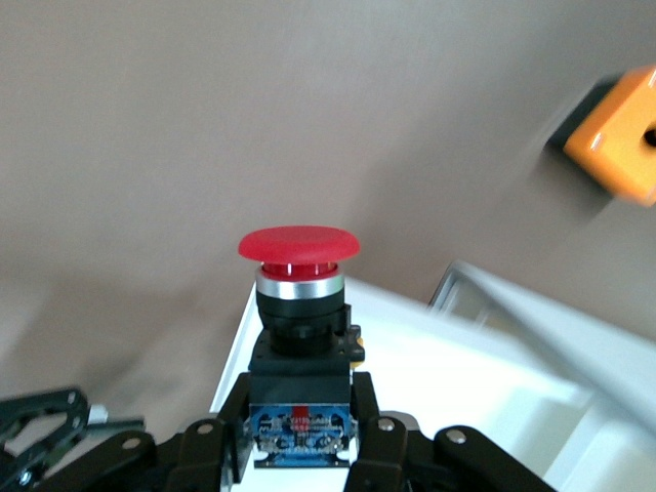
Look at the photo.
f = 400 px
For this image, determine the depth of the red button. Measure in millimetres. If something is missing from the image, reply NOT_FOUND. approx. 127 mm
What's the depth of the spot at pixel (362, 94) in this frame? Measure in millimetres. approx. 355 mm
